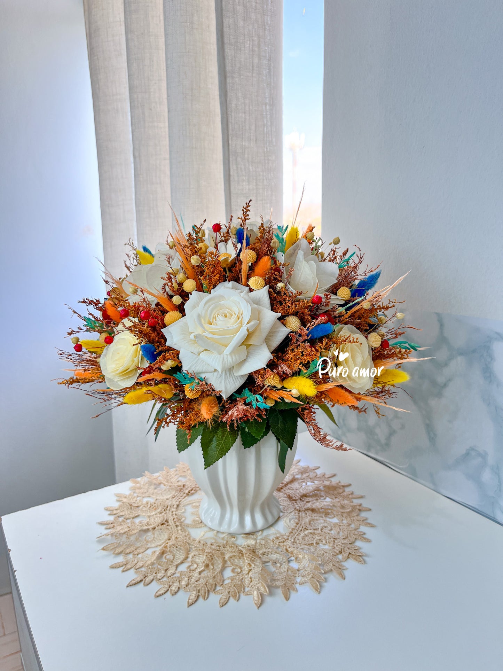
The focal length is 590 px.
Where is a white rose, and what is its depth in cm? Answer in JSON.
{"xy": [227, 334], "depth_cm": 58.3}
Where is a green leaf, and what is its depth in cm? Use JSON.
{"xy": [217, 442], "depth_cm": 63.8}
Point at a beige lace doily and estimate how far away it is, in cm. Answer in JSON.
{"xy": [231, 557], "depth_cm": 68.0}
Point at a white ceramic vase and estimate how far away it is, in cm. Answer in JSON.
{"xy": [239, 484], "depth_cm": 68.9}
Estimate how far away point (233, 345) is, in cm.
57.8
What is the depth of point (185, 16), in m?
0.936
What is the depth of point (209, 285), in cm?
62.1
